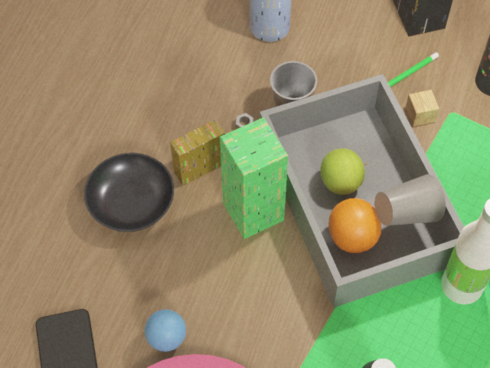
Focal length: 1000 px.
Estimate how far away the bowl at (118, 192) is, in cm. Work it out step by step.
Physical size ~ 13.2 cm
Endpoints: (84, 192), (174, 192)
Size in the image = 174 - 84 = 90 px
Depth = focal length * physical size / size in the image = 1000 * 13.2 / 90 = 146.7 cm
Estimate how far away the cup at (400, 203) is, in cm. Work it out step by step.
Physical size ~ 9.7 cm
Endpoints: (375, 209), (444, 195)
Size in the image = sqrt((444 - 375)**2 + (209 - 195)**2) = 70 px
Depth = focal length * physical size / size in the image = 1000 * 9.7 / 70 = 138.6 cm
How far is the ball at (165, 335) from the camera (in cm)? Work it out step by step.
Physical size ~ 5.4 cm
Endpoints: (165, 310), (165, 350)
Size in the image = 350 - 310 = 40 px
Depth = focal length * physical size / size in the image = 1000 * 5.4 / 40 = 135.0 cm
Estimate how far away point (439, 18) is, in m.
1.627
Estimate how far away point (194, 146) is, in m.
1.441
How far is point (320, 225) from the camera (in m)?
1.473
